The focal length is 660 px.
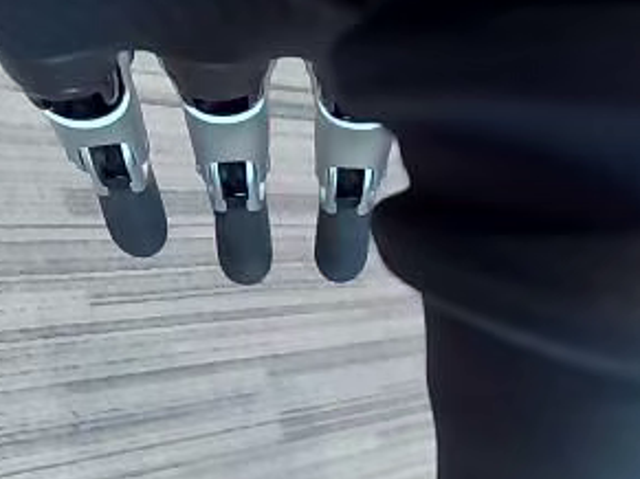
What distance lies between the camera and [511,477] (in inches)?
2.35

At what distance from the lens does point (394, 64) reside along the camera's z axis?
60mm

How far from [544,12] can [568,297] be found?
0.021 meters

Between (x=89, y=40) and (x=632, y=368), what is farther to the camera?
(x=89, y=40)

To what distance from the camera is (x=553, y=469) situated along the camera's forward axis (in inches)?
2.24

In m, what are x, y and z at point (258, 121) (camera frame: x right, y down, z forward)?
(-0.014, -0.026, 0.162)

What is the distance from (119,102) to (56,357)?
0.511 metres

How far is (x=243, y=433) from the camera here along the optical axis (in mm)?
650

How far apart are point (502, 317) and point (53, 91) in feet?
0.323

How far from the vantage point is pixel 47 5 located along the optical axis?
91mm

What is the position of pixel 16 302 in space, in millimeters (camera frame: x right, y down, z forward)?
(-263, 57, 599)

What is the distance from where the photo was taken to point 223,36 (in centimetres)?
9.1

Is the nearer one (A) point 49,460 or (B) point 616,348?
(B) point 616,348

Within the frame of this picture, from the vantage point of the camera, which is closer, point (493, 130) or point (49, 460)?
point (493, 130)

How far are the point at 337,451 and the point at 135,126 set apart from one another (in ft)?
1.962

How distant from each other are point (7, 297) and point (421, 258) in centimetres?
60.6

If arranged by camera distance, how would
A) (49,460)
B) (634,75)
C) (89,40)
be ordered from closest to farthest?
(634,75)
(89,40)
(49,460)

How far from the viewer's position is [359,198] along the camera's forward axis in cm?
15.6

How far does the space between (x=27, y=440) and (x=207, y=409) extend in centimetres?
15.8

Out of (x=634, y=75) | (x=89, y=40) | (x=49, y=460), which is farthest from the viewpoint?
(x=49, y=460)

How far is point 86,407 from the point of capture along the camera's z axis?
59.2 cm

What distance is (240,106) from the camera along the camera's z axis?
6.16 inches

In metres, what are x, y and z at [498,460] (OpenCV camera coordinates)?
(0.017, 0.021, 0.061)
